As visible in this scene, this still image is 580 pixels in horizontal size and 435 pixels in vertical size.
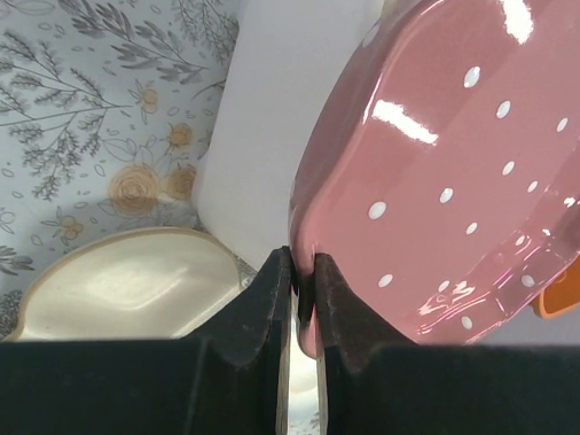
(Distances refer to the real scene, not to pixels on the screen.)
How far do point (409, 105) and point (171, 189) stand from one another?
0.887 feet

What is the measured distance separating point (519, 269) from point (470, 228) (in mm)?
57

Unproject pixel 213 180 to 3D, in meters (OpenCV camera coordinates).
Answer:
(-0.056, -0.027, 0.336)

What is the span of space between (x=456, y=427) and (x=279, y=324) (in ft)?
0.22

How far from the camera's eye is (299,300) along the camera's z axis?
140mm

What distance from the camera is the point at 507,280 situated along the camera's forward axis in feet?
0.74

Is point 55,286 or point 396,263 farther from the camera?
point 55,286

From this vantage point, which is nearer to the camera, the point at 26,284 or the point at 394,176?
the point at 394,176

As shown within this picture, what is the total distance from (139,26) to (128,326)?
8.54 inches

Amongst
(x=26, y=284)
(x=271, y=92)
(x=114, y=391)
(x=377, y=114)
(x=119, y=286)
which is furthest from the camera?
(x=119, y=286)

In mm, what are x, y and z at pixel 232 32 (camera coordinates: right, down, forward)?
(-47, -150, 364)

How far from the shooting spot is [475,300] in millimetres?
225

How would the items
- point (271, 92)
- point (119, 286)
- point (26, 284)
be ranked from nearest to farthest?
point (271, 92) < point (26, 284) < point (119, 286)

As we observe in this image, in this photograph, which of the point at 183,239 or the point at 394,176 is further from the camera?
the point at 183,239

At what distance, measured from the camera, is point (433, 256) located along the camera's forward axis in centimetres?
18.9

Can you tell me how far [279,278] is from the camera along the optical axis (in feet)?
0.38

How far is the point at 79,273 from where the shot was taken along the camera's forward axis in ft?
1.00

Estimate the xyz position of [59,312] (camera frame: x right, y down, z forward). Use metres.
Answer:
(-0.152, 0.063, 0.302)

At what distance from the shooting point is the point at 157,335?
1.156ft

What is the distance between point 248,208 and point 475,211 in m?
0.15

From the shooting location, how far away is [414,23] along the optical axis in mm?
111

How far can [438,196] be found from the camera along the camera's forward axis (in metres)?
0.16

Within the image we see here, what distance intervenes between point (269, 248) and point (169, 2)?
0.642 feet
